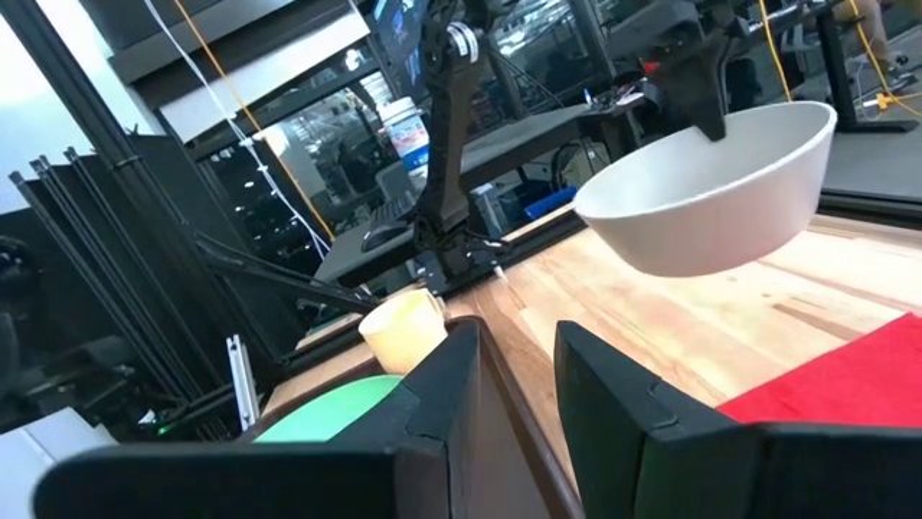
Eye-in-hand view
When the bowl at (699, 202) is dragged toward the photo's centre, which side of it trails, right or left?
Right.
If you counted objects on each side of the photo's vertical midline, which side's count, left or right, would include the bowl at (699, 202)?
Right.
Which way should the gripper move sideways to bump into the cup, right or left, from the camera's view?
Left.
